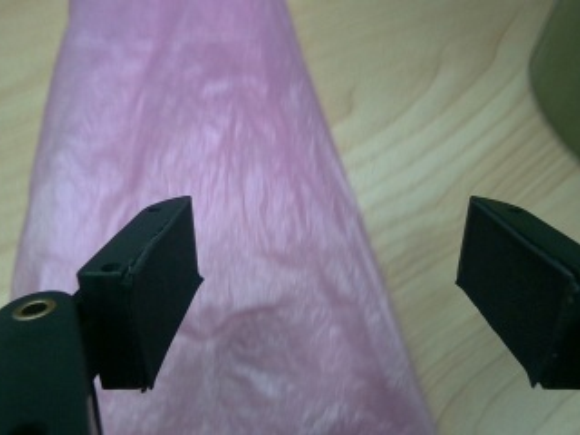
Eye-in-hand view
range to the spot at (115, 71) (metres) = 0.186
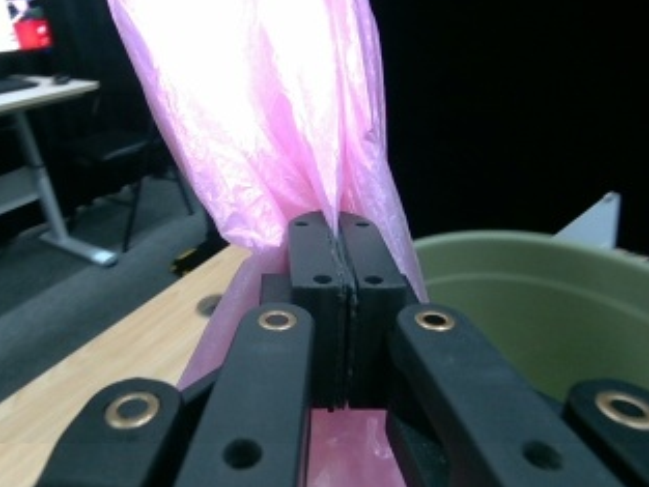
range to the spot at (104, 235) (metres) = 2.056
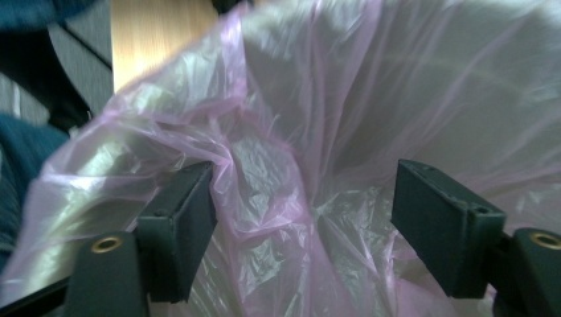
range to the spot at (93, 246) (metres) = 0.061
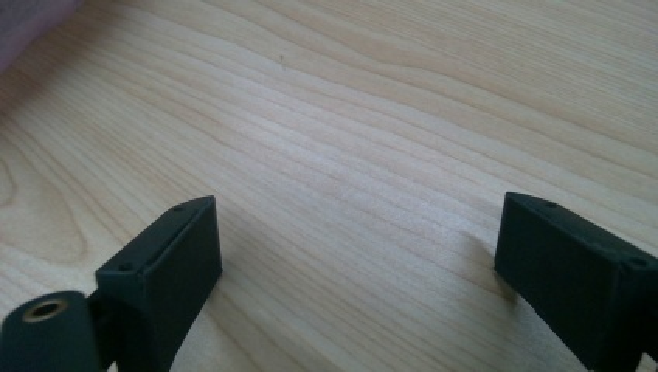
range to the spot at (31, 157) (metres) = 0.121
